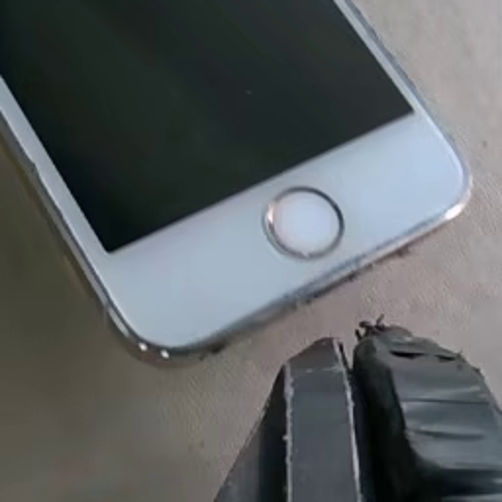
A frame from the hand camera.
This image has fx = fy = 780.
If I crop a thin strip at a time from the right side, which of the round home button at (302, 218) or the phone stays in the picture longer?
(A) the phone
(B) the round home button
A
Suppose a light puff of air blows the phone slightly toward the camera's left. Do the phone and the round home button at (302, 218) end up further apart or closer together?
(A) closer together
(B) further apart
B
